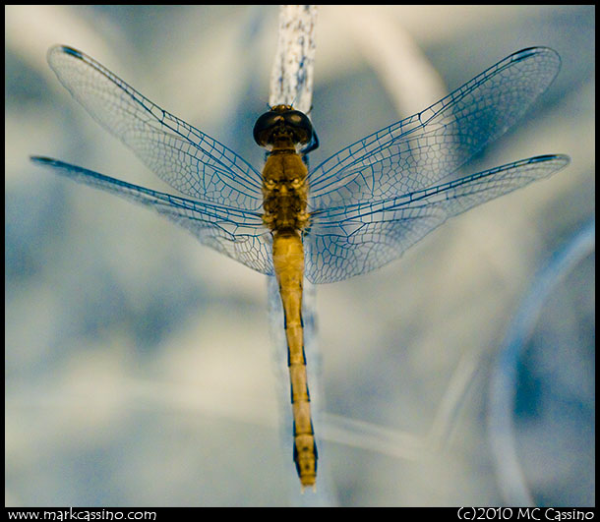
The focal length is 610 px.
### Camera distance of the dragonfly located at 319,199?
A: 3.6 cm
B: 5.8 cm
B

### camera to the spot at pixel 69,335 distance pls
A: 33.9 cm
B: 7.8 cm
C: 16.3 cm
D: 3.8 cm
B

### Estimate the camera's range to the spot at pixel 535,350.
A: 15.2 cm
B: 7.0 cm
B

